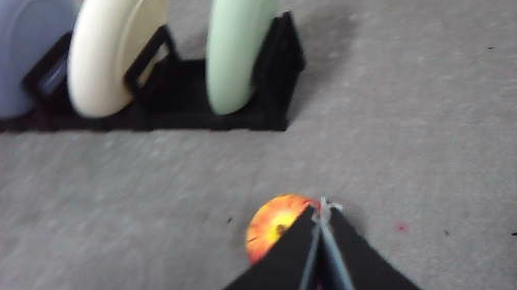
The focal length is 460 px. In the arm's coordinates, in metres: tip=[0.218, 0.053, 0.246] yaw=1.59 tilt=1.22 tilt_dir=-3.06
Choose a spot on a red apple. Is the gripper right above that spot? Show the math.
Red apple: at (271, 227)
Going straight down, the gripper lands: below the image
Gap right in the image ≈ -0.069 m
Gap up in the image ≈ 0.125 m
Image right, in the arm's axes = (cos(yaw), sin(yaw)) = (cos(1.59), sin(1.59)) = (-0.019, 1.000)
Image up, in the arm's axes = (-sin(yaw), cos(yaw)) = (-1.000, -0.019)
Move = gap right · image right + gap up · image up = -0.069 · (-0.019, 1.000) + 0.125 · (-1.000, -0.019) = (-0.124, -0.071) m
Target = tip + move = (0.218, 0.053) + (-0.124, -0.071) = (0.094, -0.018) m
Length of the move = √((-0.124)² + (-0.071)²) = 0.143 m
Lined up (within 0.02 m)? 0.143 ≥ 0.02, so no
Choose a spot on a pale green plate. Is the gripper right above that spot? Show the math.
Pale green plate: at (240, 14)
Going straight down, the gripper lands: below the image
Gap right in the image ≈ -0.085 m
Gap up in the image ≈ 0.276 m
Image right, in the arm's axes = (cos(yaw), sin(yaw)) = (cos(1.59), sin(1.59)) = (-0.019, 1.000)
Image up, in the arm's axes = (-sin(yaw), cos(yaw)) = (-1.000, -0.019)
Move = gap right · image right + gap up · image up = -0.085 · (-0.019, 1.000) + 0.276 · (-1.000, -0.019) = (-0.274, -0.090) m
Target = tip + move = (0.218, 0.053) + (-0.274, -0.090) = (-0.056, -0.037) m
Length of the move = √((-0.274)² + (-0.090)²) = 0.288 m
Lined up (within 0.02 m)? 0.288 ≥ 0.02, so no
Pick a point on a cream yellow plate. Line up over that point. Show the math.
Cream yellow plate: at (115, 31)
Going straight down, the gripper lands: below the image
Gap right in the image ≈ -0.217 m
Gap up in the image ≈ 0.308 m
Image right, in the arm's axes = (cos(yaw), sin(yaw)) = (cos(1.59), sin(1.59)) = (-0.019, 1.000)
Image up, in the arm's axes = (-sin(yaw), cos(yaw)) = (-1.000, -0.019)
Move = gap right · image right + gap up · image up = -0.217 · (-0.019, 1.000) + 0.308 · (-1.000, -0.019) = (-0.304, -0.223) m
Target = tip + move = (0.218, 0.053) + (-0.304, -0.223) = (-0.086, -0.170) m
Length of the move = √((-0.304)² + (-0.223)²) = 0.377 m
Already lined up (within 0.02 m)? 0.377 ≥ 0.02, so no
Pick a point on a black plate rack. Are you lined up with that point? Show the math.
Black plate rack: at (254, 102)
Going straight down, the gripper lands: below the image
Gap right in the image ≈ -0.109 m
Gap up in the image ≈ 0.308 m
Image right, in the arm's axes = (cos(yaw), sin(yaw)) = (cos(1.59), sin(1.59)) = (-0.019, 1.000)
Image up, in the arm's axes = (-sin(yaw), cos(yaw)) = (-1.000, -0.019)
Move = gap right · image right + gap up · image up = -0.109 · (-0.019, 1.000) + 0.308 · (-1.000, -0.019) = (-0.306, -0.115) m
Target = tip + move = (0.218, 0.053) + (-0.306, -0.115) = (-0.088, -0.062) m
Length of the move = √((-0.306)² + (-0.115)²) = 0.327 m
Lined up (within 0.02 m)? 0.327 ≥ 0.02, so no
